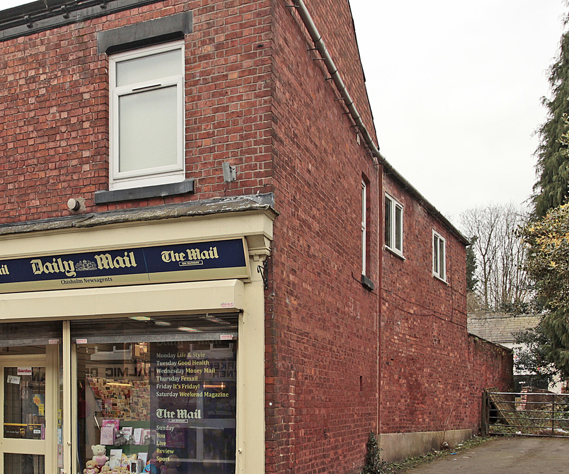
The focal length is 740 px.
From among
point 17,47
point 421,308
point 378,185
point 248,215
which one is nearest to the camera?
point 248,215

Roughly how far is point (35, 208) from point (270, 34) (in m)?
3.73

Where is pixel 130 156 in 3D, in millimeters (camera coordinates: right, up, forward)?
(-1933, 1019, 9110)

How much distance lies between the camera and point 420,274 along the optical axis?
1727 cm

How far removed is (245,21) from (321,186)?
276cm

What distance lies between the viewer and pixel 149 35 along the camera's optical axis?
354 inches

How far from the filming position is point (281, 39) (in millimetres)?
8772

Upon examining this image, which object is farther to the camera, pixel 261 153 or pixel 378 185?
pixel 378 185

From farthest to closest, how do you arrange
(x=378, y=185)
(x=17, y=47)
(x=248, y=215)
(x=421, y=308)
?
(x=421, y=308) → (x=378, y=185) → (x=17, y=47) → (x=248, y=215)

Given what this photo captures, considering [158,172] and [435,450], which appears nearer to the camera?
[158,172]

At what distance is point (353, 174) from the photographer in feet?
41.2

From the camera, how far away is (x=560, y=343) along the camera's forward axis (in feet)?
88.4

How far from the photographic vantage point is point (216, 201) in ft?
27.5

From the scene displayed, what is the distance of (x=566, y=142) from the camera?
47.4ft

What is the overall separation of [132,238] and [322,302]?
10.1 feet

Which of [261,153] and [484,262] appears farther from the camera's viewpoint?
[484,262]

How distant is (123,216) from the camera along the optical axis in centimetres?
838

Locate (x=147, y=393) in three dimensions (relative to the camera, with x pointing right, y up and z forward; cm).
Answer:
(-167, -190, 880)

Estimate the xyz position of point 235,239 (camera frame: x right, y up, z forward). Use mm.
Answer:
(-537, -27, 7933)

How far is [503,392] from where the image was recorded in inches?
942

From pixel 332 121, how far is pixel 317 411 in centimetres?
432

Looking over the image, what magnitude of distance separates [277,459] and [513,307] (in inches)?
1342

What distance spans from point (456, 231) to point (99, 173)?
1425 centimetres
